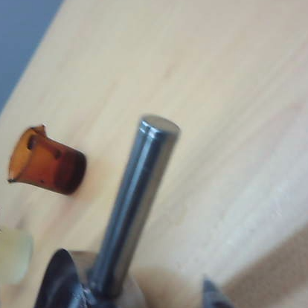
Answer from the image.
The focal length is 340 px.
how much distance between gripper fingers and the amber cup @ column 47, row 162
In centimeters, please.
Measured at the fingertips, my distance to the amber cup @ column 47, row 162 is 24.6 cm.
